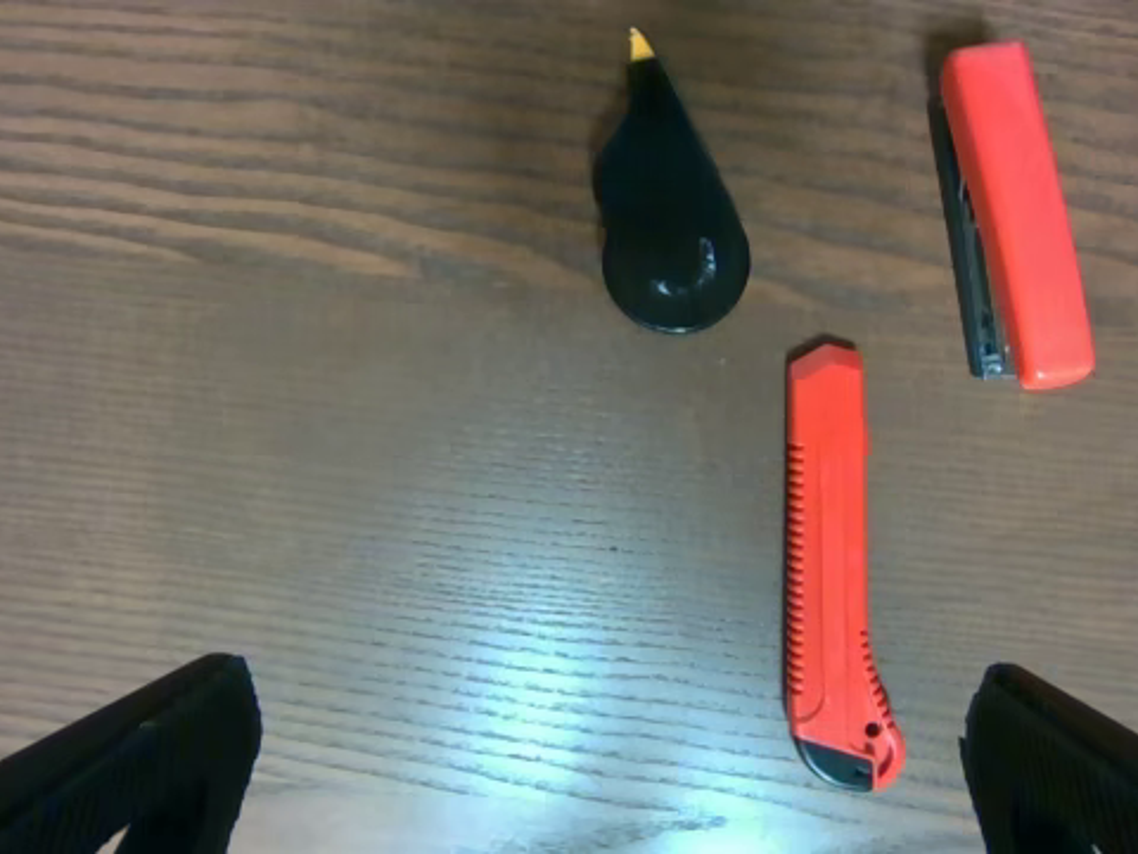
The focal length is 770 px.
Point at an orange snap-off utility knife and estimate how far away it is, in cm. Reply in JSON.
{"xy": [847, 734], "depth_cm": 25.4}
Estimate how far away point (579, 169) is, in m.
0.258
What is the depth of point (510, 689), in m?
0.271
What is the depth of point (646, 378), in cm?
26.2
